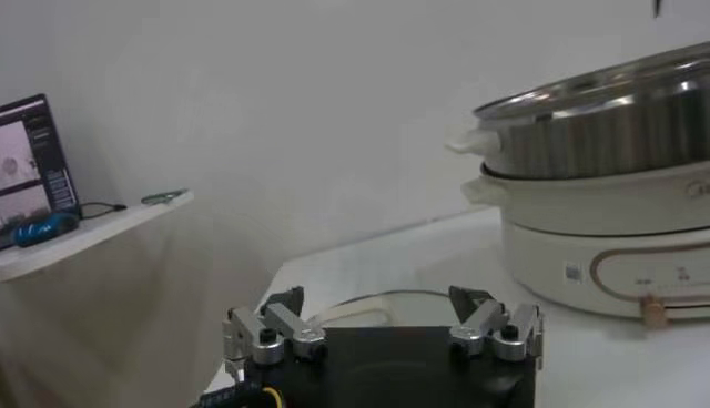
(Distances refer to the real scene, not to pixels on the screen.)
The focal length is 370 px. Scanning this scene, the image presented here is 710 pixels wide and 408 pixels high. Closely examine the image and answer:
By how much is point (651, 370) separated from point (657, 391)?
2.1 centimetres

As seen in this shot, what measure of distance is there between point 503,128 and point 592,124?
85 mm

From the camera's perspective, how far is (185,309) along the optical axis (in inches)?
33.91

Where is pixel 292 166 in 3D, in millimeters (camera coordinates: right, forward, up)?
(-140, 770, 86)

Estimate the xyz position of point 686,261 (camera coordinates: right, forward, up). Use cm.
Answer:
(26.6, 29.2, -4.3)

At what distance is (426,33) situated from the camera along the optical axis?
0.692 m

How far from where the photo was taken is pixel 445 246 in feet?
2.078

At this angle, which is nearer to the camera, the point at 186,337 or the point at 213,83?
the point at 213,83

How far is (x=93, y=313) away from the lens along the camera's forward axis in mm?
877

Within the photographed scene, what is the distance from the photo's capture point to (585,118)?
29.4cm

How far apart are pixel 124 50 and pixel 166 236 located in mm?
398

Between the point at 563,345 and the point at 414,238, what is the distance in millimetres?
386

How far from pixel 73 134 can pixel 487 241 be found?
2.878ft

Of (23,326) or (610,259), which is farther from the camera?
(23,326)

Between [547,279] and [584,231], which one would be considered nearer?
[584,231]

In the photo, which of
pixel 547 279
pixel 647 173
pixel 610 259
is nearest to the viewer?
pixel 647 173

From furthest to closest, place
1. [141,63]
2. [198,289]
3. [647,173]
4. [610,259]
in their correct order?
[198,289], [141,63], [610,259], [647,173]

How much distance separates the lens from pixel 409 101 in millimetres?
724

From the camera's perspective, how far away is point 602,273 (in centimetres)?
32.9

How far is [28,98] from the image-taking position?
703 millimetres

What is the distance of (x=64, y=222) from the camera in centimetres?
52.1

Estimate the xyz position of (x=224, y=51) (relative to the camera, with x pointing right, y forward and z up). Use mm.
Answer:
(-267, 723, 311)

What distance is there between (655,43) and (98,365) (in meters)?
1.415
